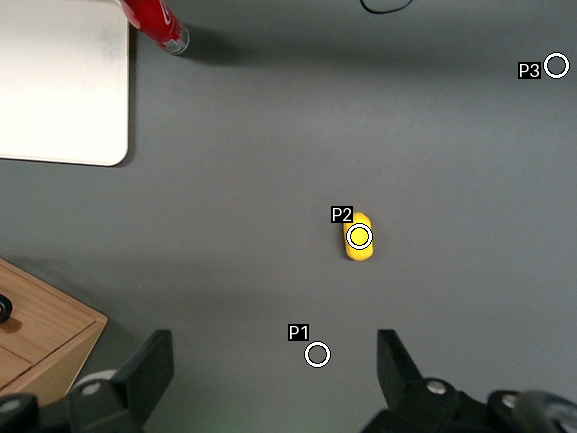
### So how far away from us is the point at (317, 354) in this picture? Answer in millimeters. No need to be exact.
630

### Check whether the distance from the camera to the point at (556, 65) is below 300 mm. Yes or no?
No

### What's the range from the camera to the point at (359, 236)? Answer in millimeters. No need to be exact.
556

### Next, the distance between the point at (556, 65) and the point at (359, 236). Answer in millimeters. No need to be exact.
429

